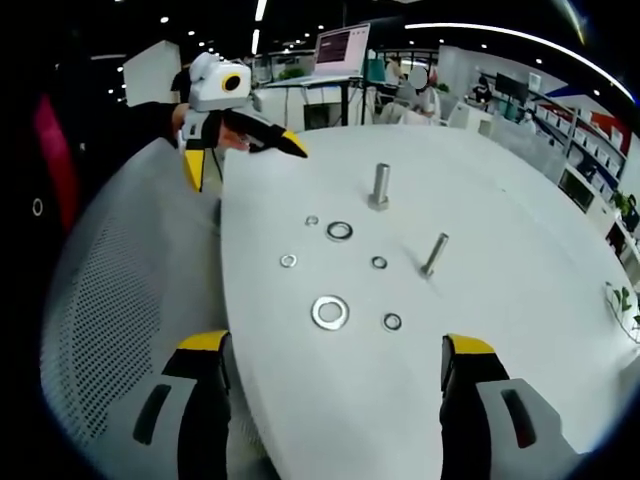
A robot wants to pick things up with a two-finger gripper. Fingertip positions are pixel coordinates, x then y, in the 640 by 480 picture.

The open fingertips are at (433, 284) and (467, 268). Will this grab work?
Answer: No

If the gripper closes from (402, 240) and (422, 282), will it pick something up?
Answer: No

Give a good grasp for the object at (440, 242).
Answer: [[417, 263], [450, 250]]

